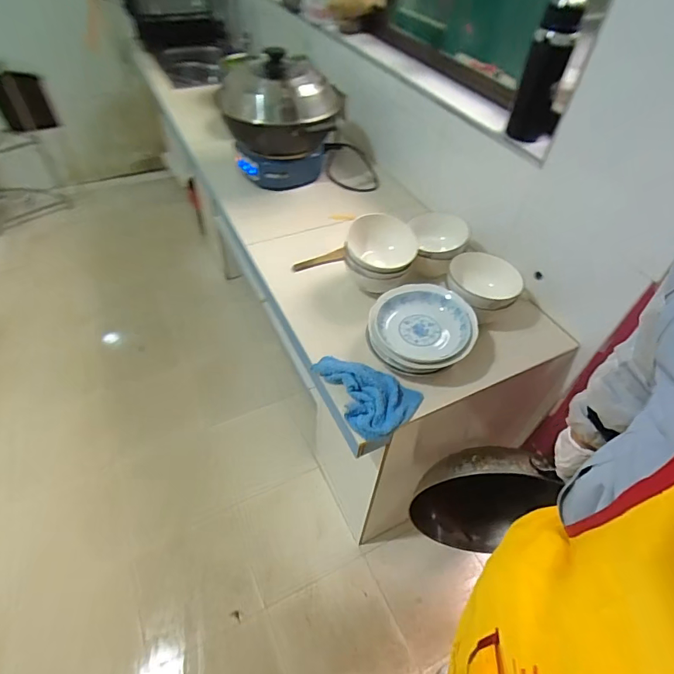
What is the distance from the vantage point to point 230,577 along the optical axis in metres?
1.184

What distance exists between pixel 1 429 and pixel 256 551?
1.125m

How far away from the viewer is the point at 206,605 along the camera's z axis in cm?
113.5

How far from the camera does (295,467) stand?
1416 mm

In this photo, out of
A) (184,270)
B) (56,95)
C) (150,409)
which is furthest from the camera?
(56,95)

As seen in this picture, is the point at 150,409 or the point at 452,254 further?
the point at 150,409

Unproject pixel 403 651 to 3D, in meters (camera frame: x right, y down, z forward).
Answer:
(0.175, 0.822, 1.099)

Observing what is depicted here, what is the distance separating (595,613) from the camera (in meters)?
0.269

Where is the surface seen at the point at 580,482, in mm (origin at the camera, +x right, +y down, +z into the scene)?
(187, 111, 322)

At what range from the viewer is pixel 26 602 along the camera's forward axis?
1.131 meters

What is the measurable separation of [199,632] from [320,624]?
31.8 centimetres

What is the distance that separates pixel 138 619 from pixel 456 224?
1315 millimetres

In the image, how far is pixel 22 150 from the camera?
2172 mm

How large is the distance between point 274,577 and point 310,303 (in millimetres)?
811

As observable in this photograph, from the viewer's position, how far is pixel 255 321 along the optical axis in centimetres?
188.0

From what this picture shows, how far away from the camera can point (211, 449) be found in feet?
4.738

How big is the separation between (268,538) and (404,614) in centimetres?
43.5

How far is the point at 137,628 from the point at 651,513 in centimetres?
131.6

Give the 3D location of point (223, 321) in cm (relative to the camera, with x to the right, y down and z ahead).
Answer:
(-50.3, -6.9, 186.9)

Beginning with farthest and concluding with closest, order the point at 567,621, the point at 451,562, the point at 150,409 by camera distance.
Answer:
the point at 150,409 > the point at 451,562 > the point at 567,621

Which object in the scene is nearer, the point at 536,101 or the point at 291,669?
the point at 536,101

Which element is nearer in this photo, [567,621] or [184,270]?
[567,621]

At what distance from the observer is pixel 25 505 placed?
1.309 meters
